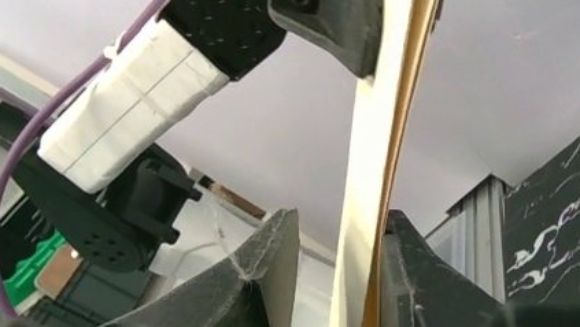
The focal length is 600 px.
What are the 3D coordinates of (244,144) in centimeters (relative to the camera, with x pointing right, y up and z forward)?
(-6.0, 2.7, 85.0)

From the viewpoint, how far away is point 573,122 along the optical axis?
0.682 metres

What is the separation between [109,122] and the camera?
0.406m

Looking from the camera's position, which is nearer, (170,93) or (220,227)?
(170,93)

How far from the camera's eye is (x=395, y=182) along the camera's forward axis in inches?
32.51

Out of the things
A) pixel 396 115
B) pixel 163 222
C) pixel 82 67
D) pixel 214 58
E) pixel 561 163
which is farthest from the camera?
pixel 82 67

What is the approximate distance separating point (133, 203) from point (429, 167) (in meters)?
0.443

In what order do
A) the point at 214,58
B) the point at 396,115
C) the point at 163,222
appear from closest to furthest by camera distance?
the point at 396,115
the point at 214,58
the point at 163,222

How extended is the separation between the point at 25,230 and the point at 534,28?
2.494 metres

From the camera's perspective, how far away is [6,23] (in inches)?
32.55

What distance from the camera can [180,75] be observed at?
35.8cm

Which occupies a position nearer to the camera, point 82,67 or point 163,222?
point 163,222

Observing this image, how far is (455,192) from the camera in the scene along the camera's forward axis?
0.811 metres

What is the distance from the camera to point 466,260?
73.0 cm

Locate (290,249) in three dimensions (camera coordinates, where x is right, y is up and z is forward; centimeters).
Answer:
(0.0, -1.8, 12.3)

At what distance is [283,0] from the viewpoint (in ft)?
0.663

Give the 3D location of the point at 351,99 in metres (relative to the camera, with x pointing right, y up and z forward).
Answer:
(0.081, 0.083, 0.759)

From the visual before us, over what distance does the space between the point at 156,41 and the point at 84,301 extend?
8.126 ft

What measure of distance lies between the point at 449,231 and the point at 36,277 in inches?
85.78

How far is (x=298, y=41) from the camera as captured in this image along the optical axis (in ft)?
2.383

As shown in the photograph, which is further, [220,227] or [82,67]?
[82,67]

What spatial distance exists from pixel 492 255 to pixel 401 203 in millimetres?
189

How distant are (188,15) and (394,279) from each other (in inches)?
10.18
